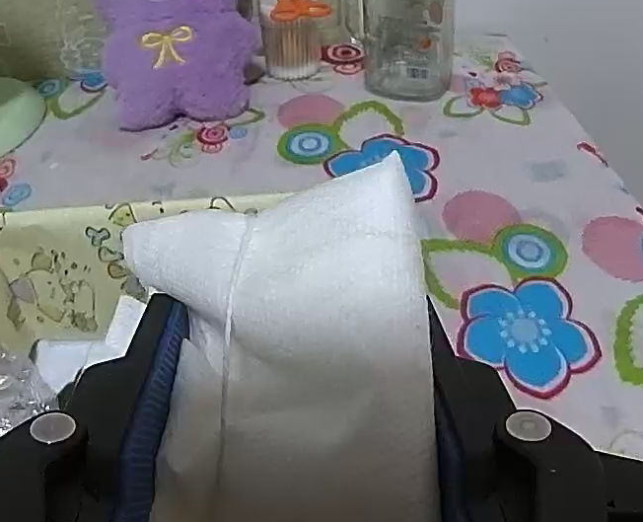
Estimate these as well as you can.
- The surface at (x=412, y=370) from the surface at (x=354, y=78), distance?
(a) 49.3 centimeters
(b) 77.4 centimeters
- (a) 49.3 centimeters
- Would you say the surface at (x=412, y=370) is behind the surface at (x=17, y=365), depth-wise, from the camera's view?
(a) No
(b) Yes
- (a) No
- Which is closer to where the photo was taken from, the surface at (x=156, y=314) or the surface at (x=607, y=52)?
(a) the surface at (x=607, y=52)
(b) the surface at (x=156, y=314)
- (b) the surface at (x=156, y=314)
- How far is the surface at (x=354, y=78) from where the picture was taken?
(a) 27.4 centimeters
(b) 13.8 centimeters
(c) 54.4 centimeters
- (c) 54.4 centimeters
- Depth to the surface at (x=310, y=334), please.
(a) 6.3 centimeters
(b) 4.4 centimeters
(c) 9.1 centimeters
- (c) 9.1 centimeters
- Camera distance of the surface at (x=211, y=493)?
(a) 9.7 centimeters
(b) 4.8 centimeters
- (a) 9.7 centimeters
